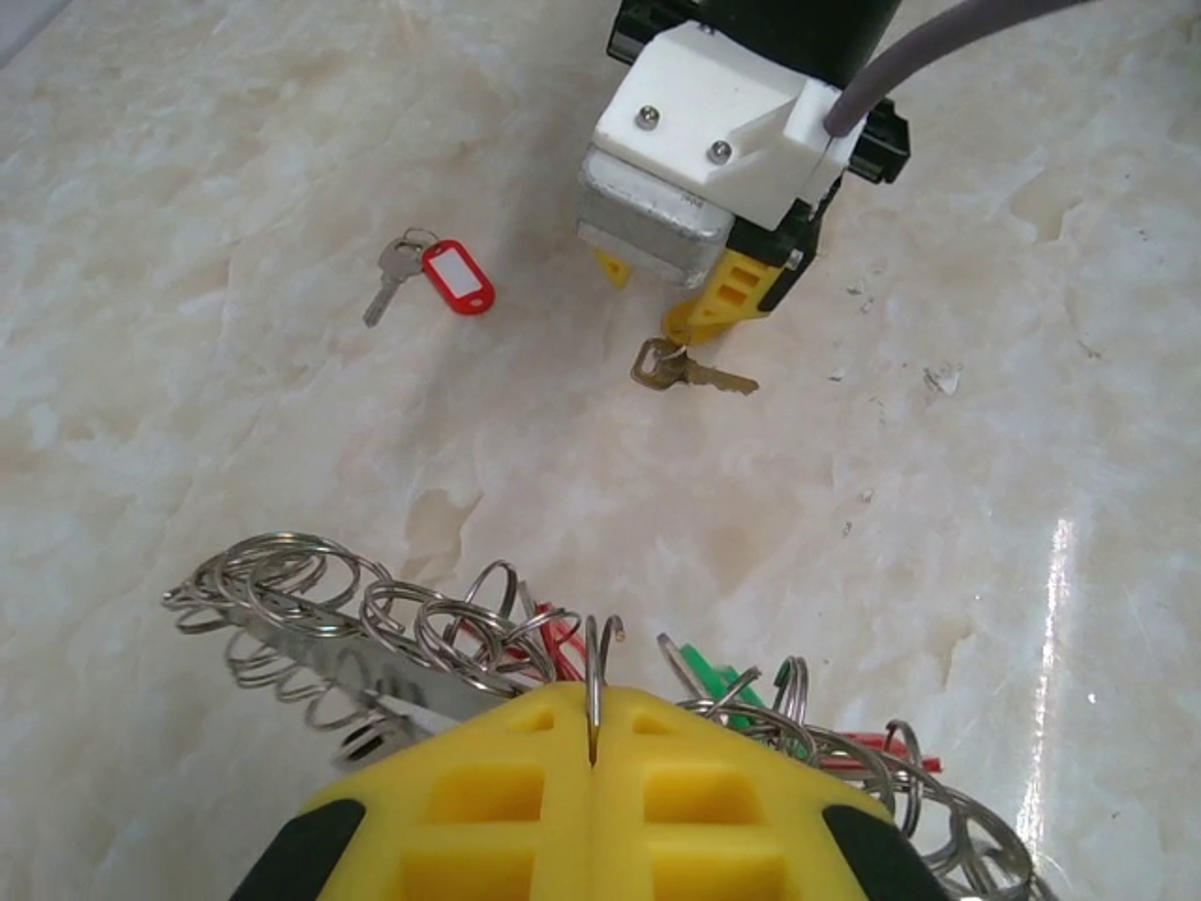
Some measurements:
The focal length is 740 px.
Which direction must the silver key @ (402, 254) be moved, horizontally, to be centred in the photograph? -> Right.
Is the red-tagged key @ (453, 271) wider than 10 millimeters across? (yes/no) -> Yes.
How far should the silver key @ (402, 254) move left/right, up/down and forward/back, in the camera's frame, to reach where the red-tagged key @ (453, 271) is? -> 28 millimeters right, 12 millimeters down, 13 millimeters back.
